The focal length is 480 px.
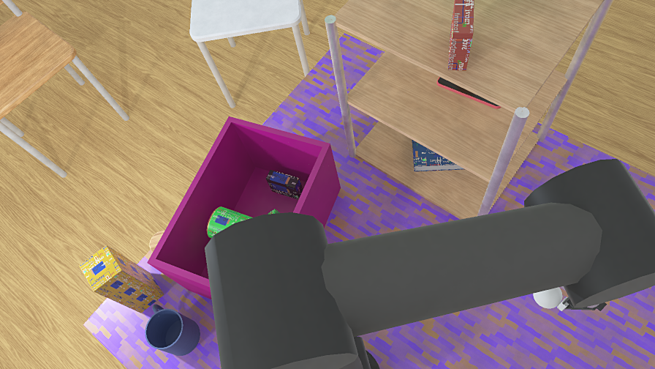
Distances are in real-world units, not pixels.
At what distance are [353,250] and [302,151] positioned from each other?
0.726m

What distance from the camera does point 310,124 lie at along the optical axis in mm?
1358

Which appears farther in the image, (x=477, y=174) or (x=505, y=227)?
(x=477, y=174)

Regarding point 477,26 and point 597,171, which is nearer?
point 597,171

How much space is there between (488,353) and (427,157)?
479 millimetres

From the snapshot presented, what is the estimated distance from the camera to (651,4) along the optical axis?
219.6 cm

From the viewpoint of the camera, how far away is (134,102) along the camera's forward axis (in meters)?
2.340

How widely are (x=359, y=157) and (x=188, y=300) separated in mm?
565

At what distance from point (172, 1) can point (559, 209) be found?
2636 millimetres

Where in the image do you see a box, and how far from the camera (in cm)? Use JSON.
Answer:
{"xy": [120, 280], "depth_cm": 102.3}

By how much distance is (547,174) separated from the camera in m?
1.194

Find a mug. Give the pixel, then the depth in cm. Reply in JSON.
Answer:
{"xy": [169, 330], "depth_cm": 113.7}

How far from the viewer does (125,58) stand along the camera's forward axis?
2486 millimetres

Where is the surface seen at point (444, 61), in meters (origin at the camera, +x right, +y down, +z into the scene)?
(0.193, -0.204, 0.793)

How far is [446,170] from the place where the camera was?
48.20 inches

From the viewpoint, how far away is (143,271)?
1160 mm

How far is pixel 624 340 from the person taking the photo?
1003mm

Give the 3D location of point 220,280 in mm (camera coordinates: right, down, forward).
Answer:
(-85, 77, 381)

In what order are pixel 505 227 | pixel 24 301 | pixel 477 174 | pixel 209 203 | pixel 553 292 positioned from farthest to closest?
pixel 24 301
pixel 209 203
pixel 477 174
pixel 553 292
pixel 505 227
